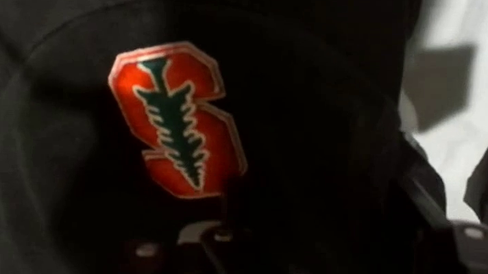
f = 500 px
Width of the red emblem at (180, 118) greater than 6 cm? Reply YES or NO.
NO
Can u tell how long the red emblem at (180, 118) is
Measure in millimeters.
46 mm
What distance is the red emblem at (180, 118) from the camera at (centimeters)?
14 cm
